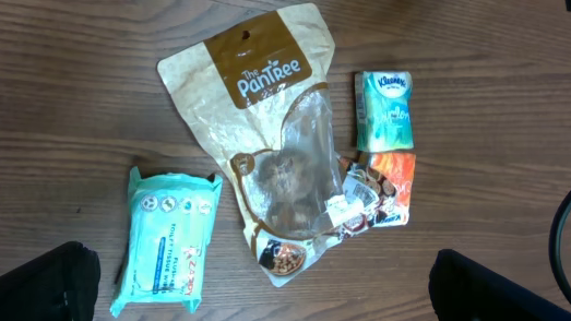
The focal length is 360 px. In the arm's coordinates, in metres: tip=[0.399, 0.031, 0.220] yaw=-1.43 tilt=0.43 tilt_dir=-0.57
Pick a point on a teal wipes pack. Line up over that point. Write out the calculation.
Teal wipes pack: pixel (174, 199)
Spot straight below the gripper: (186, 143)
Offset right in the picture ≈ -0.013 m
Offset up in the picture ≈ -0.043 m
Picture right, in the arm's axes = (cos(yaw), sin(yaw)) = (cos(-1.43), sin(-1.43)) = (0.140, -0.990)
Picture up, in the arm's axes = (-sin(yaw), cos(yaw)) = (0.990, 0.140)
Move = offset right × picture right + offset up × picture up = -0.013 × (0.140, -0.990) + (-0.043) × (0.990, 0.140) = (-0.044, 0.007) m
New position = tip + move = (0.399, 0.031) + (-0.044, 0.007) = (0.355, 0.038) m
Length of the move = √((-0.044)² + 0.007²) = 0.045 m
Lined up to begin with (within 0.02 m)? 0.045 ≥ 0.02, so no
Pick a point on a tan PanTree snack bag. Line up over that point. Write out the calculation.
Tan PanTree snack bag: pixel (244, 81)
Spot straight below the gripper: (186, 143)
Offset right in the picture ≈ 0.043 m
Offset up in the picture ≈ 0.054 m
Picture right, in the arm's axes = (cos(yaw), sin(yaw)) = (cos(-1.43), sin(-1.43)) = (0.140, -0.990)
Picture up, in the arm's axes = (-sin(yaw), cos(yaw)) = (0.990, 0.140)
Move = offset right × picture right + offset up × picture up = 0.043 × (0.140, -0.990) + 0.054 × (0.990, 0.140) = (0.059, -0.035) m
New position = tip + move = (0.399, 0.031) + (0.059, -0.035) = (0.458, -0.004) m
Length of the move = √(0.059² + (-0.035)²) = 0.069 m
Lined up to begin with (within 0.02 m)? 0.069 ≥ 0.02, so no
